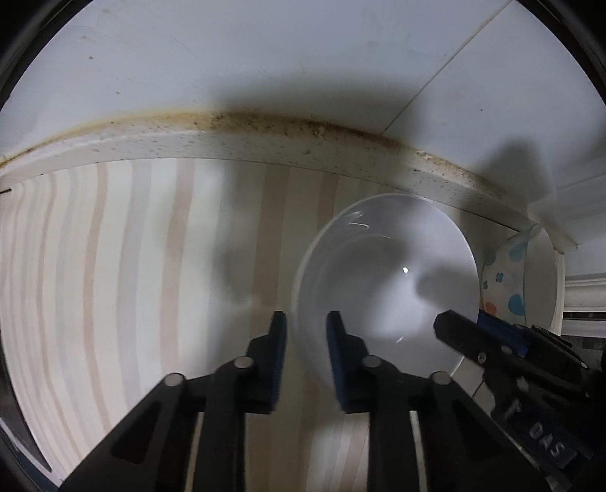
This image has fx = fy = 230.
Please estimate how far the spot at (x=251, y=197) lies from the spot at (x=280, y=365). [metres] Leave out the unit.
0.109

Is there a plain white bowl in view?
Yep.

